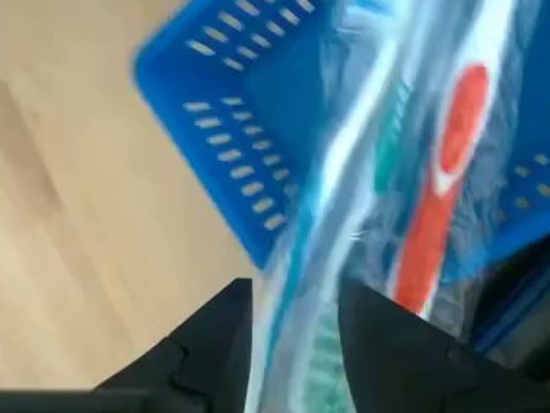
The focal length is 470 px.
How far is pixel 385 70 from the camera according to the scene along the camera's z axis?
0.13 m

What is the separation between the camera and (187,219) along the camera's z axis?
0.729ft

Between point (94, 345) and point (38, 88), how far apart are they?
0.14m

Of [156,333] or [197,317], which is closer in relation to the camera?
[197,317]

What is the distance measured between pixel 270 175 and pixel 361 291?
91 millimetres

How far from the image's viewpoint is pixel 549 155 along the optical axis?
161 millimetres

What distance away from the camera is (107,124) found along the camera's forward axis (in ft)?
0.74

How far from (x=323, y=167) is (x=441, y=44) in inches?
1.76

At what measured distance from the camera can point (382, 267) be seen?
12.9 cm

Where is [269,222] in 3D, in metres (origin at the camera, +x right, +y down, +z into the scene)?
(-0.002, 0.006, 0.165)

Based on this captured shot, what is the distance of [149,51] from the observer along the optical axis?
0.511 feet

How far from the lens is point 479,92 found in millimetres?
125

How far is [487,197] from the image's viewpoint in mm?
139

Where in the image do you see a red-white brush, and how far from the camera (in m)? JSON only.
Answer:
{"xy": [447, 140], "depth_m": 0.128}

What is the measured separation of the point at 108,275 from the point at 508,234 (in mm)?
187

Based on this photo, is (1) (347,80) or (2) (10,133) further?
(2) (10,133)

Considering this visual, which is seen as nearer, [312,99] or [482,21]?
[482,21]

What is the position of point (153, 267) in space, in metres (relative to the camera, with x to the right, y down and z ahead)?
(-0.060, 0.031, 0.233)
